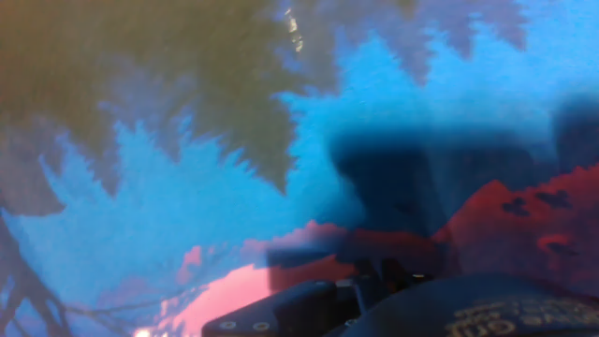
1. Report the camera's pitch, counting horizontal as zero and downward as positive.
78 deg
